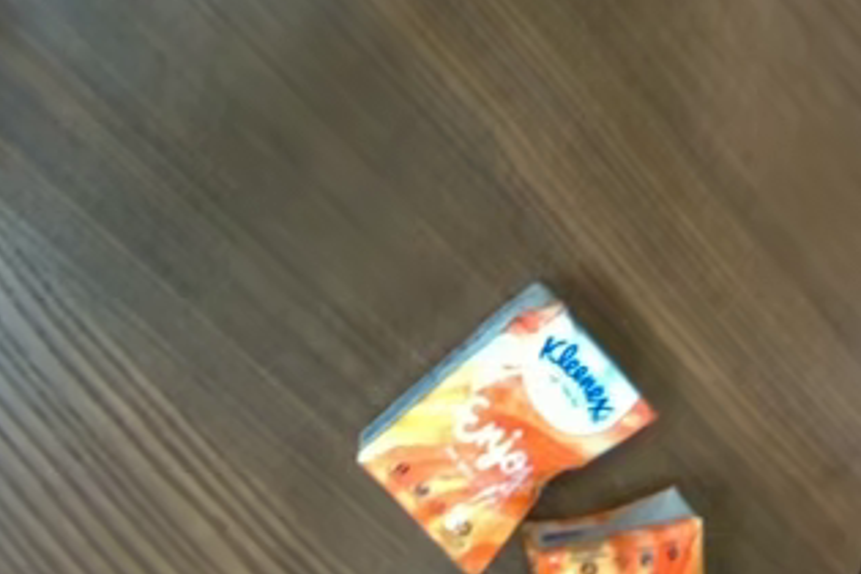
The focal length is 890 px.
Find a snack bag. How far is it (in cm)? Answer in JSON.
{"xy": [517, 411], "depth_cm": 24.7}
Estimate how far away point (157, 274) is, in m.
0.266
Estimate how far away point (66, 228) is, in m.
0.262
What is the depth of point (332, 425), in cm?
27.7
